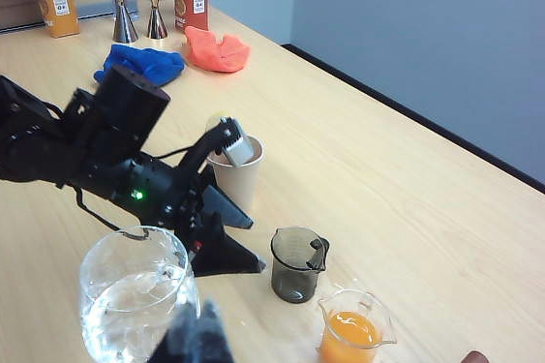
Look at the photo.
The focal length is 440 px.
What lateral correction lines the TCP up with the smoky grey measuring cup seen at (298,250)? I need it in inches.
right by 2.6 inches
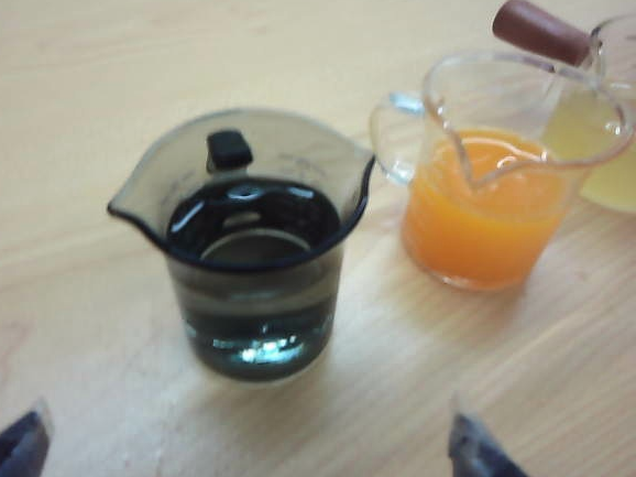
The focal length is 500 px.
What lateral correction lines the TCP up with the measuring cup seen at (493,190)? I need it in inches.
right by 2.6 inches
